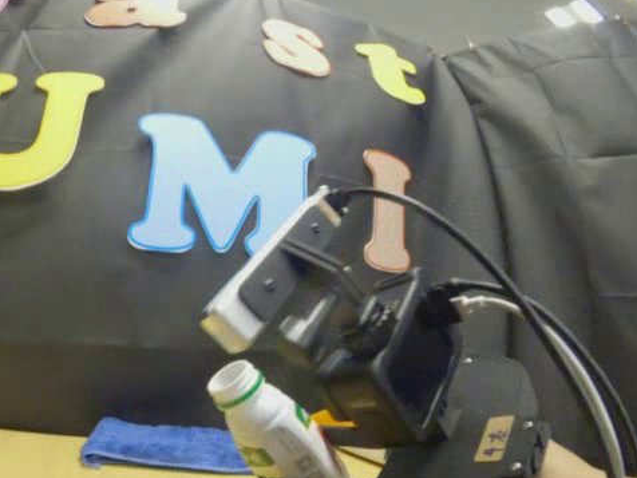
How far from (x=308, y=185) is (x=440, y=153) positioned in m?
0.521

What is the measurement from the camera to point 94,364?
2.078 ft

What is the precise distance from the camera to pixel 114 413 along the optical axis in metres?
0.634

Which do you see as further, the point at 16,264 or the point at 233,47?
the point at 233,47

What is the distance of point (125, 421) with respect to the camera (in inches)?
25.20

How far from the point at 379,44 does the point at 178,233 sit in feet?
3.532

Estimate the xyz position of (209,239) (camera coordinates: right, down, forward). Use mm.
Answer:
(-208, -1, 805)

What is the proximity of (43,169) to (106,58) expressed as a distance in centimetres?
36.9

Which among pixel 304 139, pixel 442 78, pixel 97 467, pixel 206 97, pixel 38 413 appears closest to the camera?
pixel 97 467

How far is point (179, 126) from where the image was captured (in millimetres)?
855

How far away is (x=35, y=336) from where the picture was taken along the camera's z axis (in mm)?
588

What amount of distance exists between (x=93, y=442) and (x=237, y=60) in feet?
3.351

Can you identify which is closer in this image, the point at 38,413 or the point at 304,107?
the point at 38,413

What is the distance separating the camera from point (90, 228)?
69.6 cm

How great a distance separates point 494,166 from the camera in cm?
128.2

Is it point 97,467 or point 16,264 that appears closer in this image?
point 97,467

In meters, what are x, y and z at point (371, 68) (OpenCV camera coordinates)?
(0.214, -0.604, 1.259)

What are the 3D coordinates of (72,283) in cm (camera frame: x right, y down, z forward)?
(-42.3, 7.6, 65.0)

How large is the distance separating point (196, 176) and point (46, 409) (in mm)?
592

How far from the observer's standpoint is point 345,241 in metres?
0.964

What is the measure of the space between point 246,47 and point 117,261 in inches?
29.53

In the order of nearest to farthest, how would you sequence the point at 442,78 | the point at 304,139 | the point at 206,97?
the point at 206,97 → the point at 304,139 → the point at 442,78

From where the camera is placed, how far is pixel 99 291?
0.672 m
